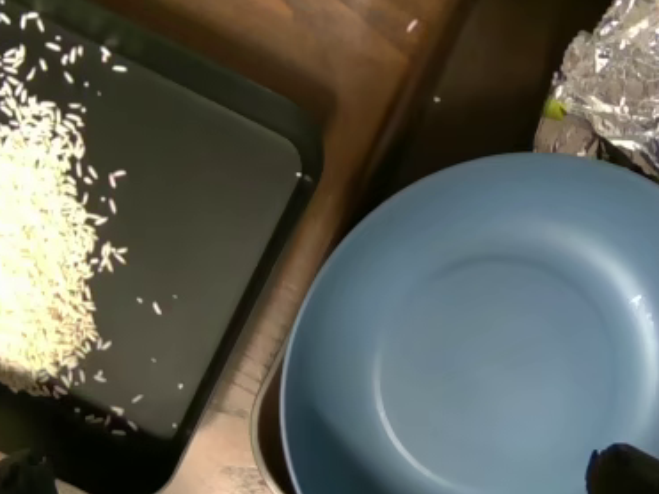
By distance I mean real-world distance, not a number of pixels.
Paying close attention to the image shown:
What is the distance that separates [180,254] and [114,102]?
0.078m

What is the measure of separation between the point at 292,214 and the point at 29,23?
152 millimetres

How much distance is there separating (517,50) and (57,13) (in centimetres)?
21.7

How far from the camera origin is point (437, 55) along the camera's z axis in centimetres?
27.9

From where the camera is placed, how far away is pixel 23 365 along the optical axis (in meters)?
0.274

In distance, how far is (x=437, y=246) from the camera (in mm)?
266

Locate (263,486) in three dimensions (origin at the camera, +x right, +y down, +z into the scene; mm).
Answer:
(-33, 119, 281)

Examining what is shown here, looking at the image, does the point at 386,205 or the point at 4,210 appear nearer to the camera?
the point at 386,205

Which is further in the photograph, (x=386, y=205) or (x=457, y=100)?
(x=457, y=100)

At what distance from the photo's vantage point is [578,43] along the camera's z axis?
0.246 m

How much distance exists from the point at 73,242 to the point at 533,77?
23.3cm

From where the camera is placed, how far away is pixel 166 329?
0.276m

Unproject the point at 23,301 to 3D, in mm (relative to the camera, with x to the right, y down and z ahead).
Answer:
(-147, 26, 273)

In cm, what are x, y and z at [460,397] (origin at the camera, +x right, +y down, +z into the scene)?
(6.3, 7.3, 27.7)

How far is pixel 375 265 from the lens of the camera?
0.253m

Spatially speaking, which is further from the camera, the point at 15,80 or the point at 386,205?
the point at 15,80

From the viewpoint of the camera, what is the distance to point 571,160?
229 millimetres

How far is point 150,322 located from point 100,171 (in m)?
0.076

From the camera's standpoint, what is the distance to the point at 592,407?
27.8cm

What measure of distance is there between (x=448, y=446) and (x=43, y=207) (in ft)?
0.743

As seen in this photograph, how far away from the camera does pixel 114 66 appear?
0.895 ft
